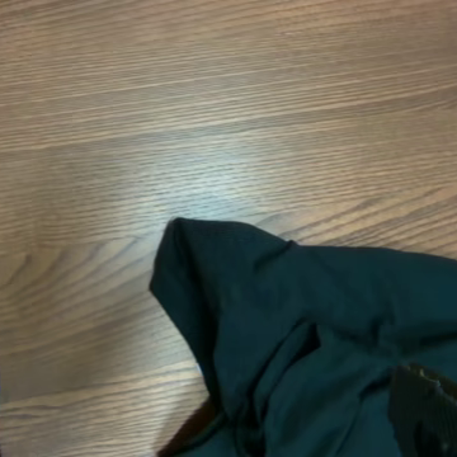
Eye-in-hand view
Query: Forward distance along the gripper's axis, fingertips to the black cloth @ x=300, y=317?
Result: 23.4 cm
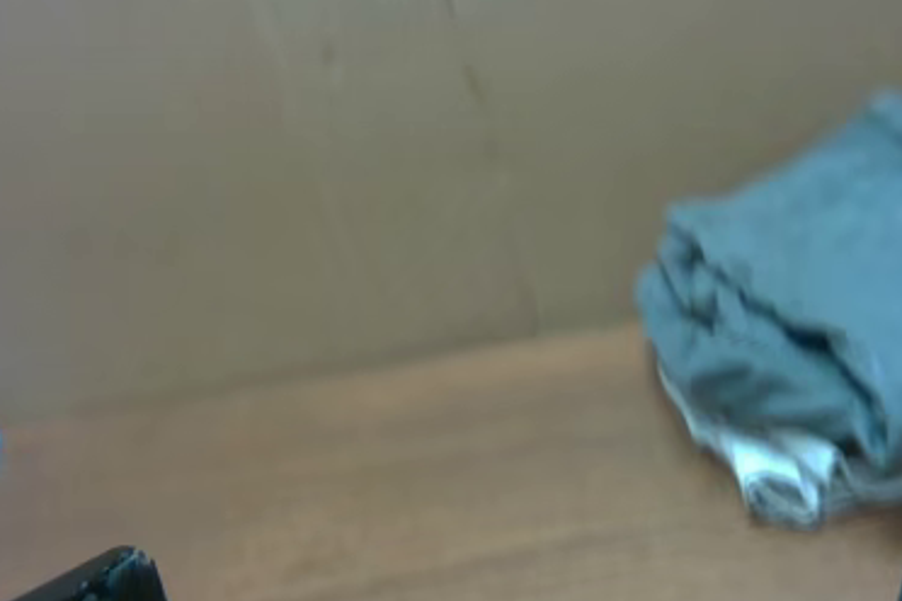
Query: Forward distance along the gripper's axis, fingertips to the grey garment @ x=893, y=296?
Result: 28.2 cm
